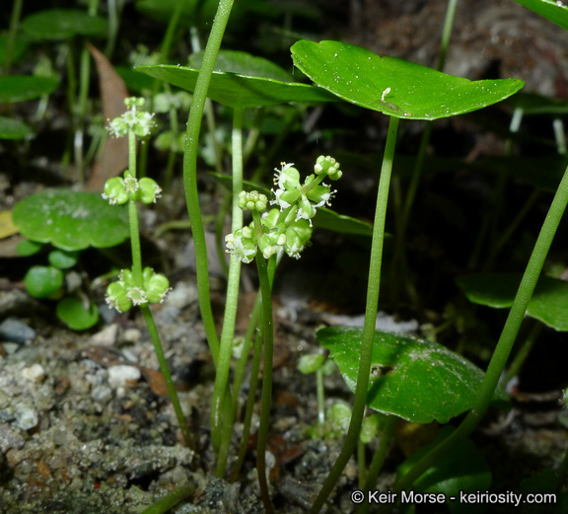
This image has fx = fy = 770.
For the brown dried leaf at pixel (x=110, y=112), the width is 0.5cm.
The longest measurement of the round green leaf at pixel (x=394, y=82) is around 2.1cm.
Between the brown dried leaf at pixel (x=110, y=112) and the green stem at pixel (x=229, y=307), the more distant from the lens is the brown dried leaf.
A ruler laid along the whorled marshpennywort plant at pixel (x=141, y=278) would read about 3.8cm.
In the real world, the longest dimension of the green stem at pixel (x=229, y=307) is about 4.0cm.
